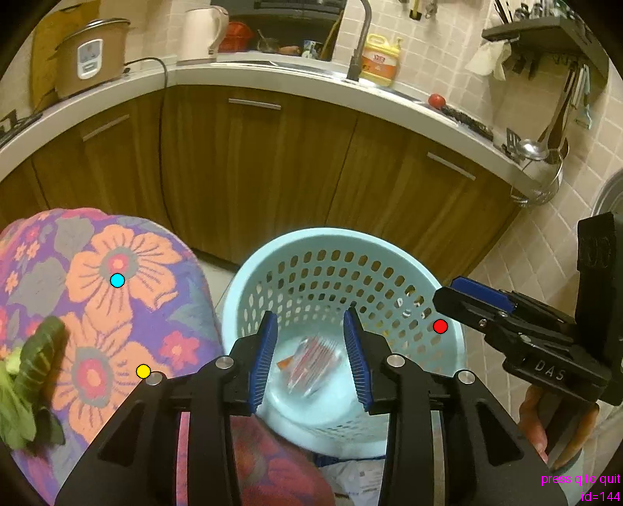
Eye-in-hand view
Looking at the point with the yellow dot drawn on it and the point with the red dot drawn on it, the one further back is the point with the red dot drawn on it.
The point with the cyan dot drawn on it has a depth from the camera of 14 centimetres.
